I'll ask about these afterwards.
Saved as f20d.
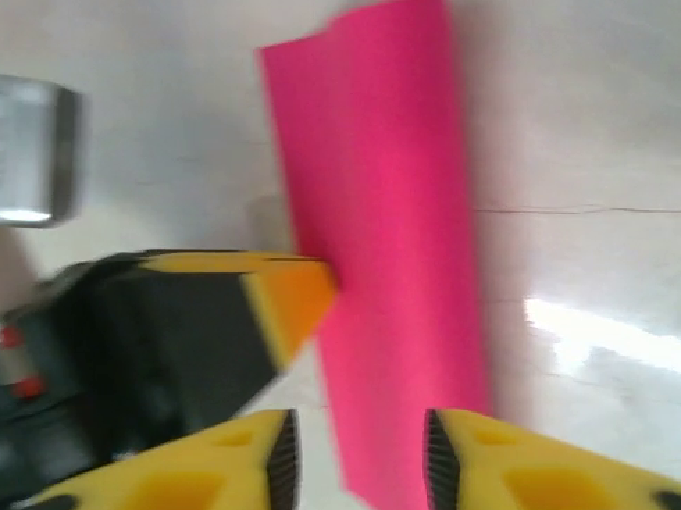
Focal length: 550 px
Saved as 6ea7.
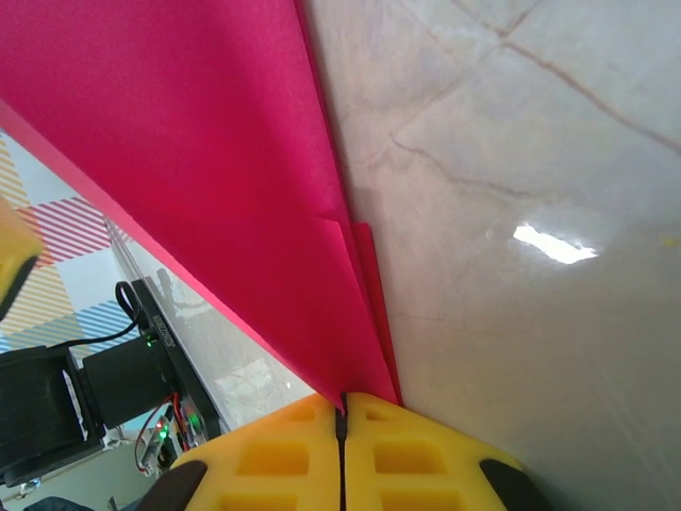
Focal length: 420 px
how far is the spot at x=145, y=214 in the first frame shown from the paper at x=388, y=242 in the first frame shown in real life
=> The distance from the paper at x=388, y=242 in the first frame shown to the spot at x=145, y=214 in the first frame shown is 6.3 inches.
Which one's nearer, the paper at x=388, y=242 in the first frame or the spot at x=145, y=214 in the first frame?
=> Of the paper at x=388, y=242 in the first frame and the spot at x=145, y=214 in the first frame, the one in front from the camera's view is the paper at x=388, y=242 in the first frame.
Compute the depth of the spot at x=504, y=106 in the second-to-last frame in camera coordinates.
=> The spot at x=504, y=106 in the second-to-last frame has a depth from the camera of 5.6 inches.
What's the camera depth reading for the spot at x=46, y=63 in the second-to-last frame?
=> The spot at x=46, y=63 in the second-to-last frame sits 11.3 inches from the camera.
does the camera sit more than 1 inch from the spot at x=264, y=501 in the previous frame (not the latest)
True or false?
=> True
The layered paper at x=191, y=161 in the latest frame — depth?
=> The estimated depth of the layered paper at x=191, y=161 in the latest frame from the camera is 2.9 inches.
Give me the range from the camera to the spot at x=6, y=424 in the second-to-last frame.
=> From where the picture was taken, the spot at x=6, y=424 in the second-to-last frame is about 6.1 inches away.
